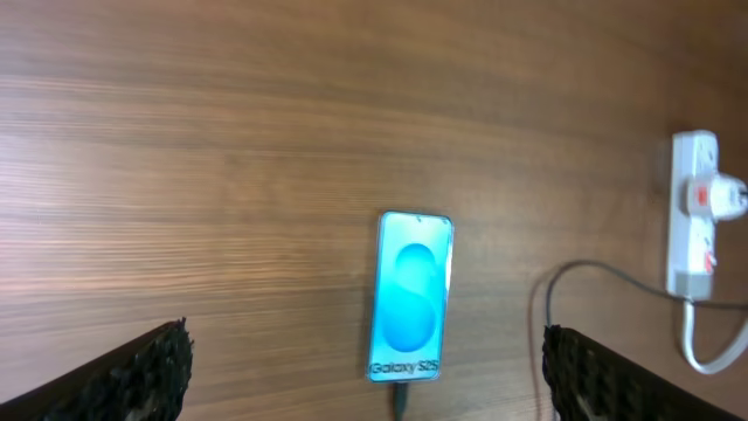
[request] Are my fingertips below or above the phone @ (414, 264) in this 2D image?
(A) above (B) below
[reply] (B) below
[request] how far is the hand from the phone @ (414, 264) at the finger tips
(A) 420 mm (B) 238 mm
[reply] (B) 238 mm
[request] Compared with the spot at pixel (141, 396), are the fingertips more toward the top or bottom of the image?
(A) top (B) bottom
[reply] (A) top
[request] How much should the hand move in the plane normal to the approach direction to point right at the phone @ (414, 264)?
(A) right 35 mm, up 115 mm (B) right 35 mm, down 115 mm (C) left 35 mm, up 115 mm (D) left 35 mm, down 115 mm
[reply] (B) right 35 mm, down 115 mm
